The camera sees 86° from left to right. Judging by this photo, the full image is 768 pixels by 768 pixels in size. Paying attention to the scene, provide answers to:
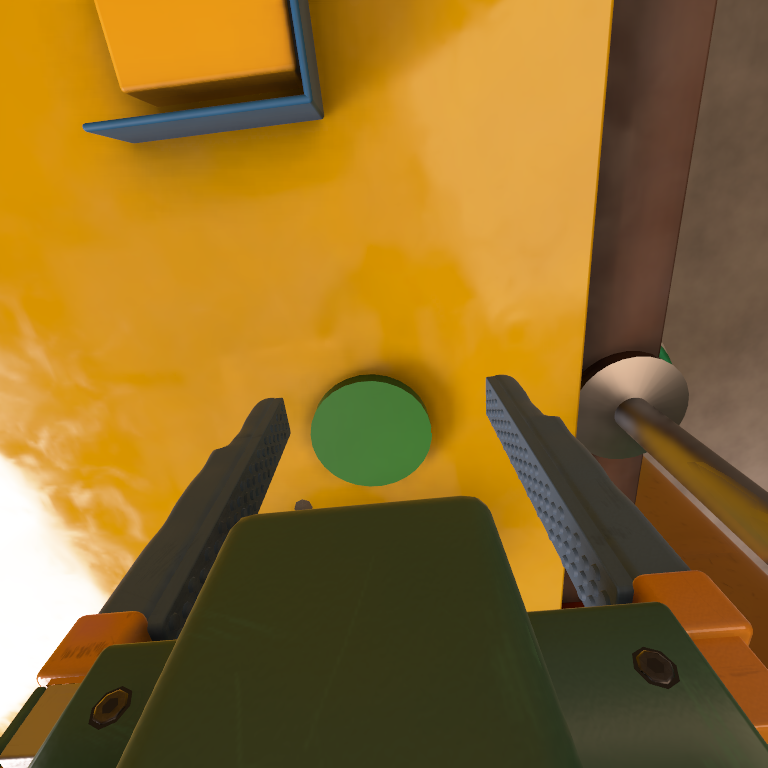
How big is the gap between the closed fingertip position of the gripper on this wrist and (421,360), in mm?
69

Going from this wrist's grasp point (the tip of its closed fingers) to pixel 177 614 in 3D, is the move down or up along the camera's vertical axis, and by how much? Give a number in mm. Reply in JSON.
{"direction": "down", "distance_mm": 35}

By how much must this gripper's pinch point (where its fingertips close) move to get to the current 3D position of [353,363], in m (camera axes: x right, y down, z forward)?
(-0.018, -0.020, 0.063)

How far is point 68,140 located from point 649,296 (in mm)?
300

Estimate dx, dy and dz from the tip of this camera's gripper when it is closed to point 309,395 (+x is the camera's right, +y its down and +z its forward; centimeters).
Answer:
(-4.4, -0.2, 7.1)

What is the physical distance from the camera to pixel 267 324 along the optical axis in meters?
0.22

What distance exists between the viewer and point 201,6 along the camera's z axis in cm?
15.0

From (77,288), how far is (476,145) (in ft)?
0.70

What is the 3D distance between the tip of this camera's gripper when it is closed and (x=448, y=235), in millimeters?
95

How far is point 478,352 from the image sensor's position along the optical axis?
229 millimetres

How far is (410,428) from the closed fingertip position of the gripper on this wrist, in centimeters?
7.2

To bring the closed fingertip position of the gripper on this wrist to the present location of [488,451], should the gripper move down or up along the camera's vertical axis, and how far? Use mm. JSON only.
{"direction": "down", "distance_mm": 33}

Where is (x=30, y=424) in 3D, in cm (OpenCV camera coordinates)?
(-21.2, 2.4, 24.8)

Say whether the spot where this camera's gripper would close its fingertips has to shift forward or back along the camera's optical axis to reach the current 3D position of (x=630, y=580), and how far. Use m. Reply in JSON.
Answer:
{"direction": "back", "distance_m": 0.096}

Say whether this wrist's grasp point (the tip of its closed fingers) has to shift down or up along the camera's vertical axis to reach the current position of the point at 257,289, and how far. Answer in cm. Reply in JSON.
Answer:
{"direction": "up", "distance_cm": 5.8}

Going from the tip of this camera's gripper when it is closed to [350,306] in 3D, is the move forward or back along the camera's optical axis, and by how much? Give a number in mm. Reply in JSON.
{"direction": "forward", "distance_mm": 51}

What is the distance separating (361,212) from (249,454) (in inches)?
5.19

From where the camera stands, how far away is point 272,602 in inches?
1.49

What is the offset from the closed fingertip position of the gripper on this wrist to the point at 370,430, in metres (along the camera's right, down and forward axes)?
(-0.008, 0.018, 0.069)

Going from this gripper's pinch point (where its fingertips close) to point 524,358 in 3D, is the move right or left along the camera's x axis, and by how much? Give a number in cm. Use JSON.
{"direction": "right", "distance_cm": 7.8}
